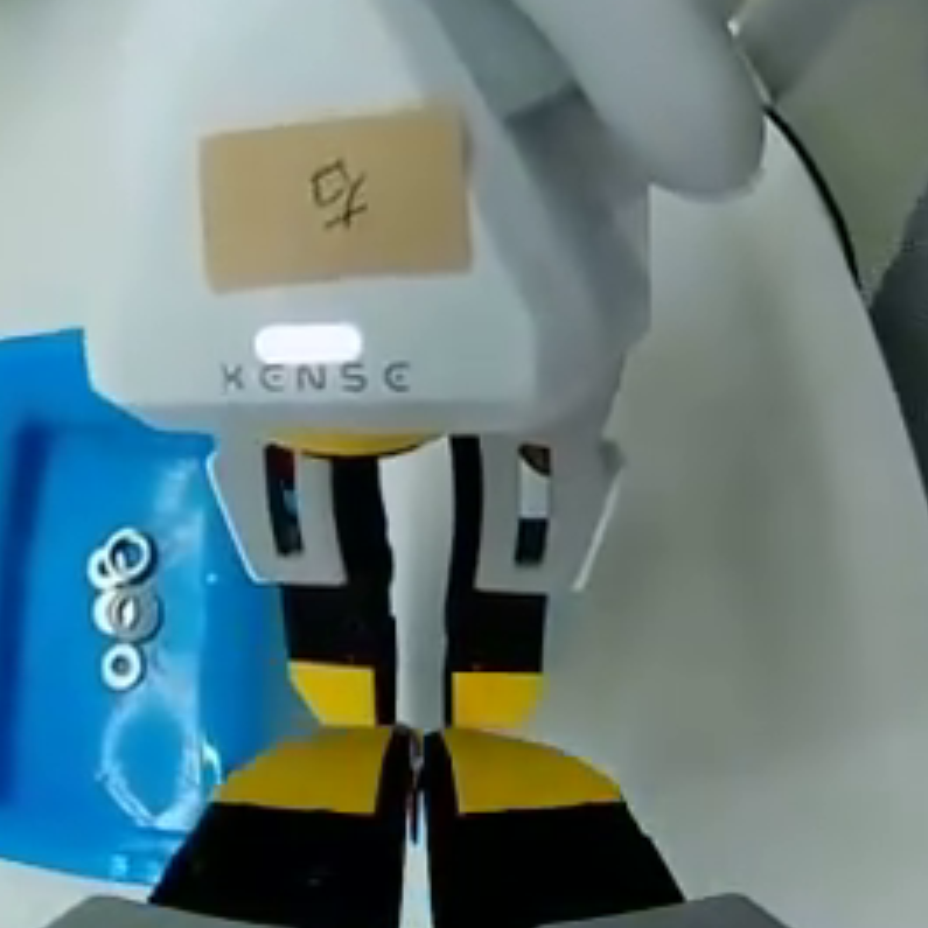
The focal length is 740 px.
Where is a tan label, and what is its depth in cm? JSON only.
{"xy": [344, 197], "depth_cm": 6.5}
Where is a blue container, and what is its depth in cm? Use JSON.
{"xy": [12, 758], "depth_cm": 21.0}
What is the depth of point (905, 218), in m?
0.296
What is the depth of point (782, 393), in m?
0.254
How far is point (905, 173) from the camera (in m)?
0.293
